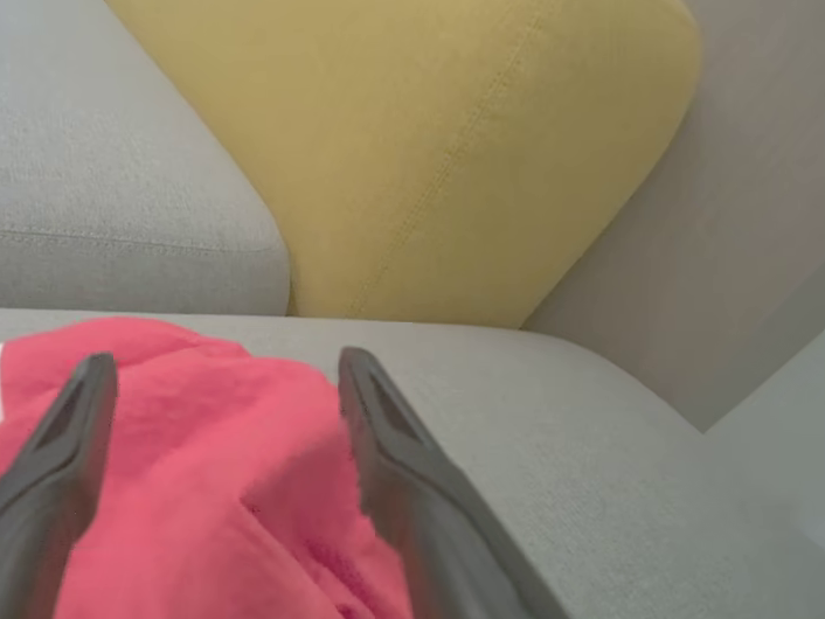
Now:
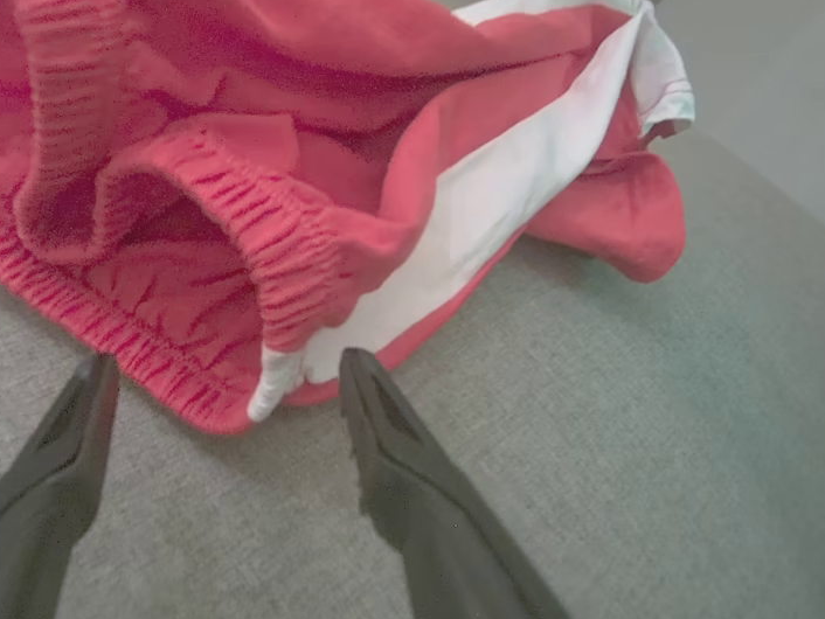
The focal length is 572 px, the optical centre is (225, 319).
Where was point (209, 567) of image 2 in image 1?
out of view
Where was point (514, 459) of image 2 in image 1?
out of view
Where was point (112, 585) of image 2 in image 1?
out of view
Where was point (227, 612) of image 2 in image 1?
out of view
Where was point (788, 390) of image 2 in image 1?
out of view
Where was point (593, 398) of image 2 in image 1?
out of view
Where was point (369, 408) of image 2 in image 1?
on the gripper
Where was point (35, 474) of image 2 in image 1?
on the gripper
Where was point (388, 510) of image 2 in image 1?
on the gripper
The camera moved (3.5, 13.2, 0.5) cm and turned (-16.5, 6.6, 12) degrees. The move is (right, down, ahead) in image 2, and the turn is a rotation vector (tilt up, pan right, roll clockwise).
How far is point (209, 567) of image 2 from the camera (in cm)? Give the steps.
In image 1: out of view, so can't triangulate
Depth by eye ≈ 12.1 cm
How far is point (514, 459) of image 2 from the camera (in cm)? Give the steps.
In image 1: out of view, so can't triangulate
Depth by eye ≈ 16.6 cm
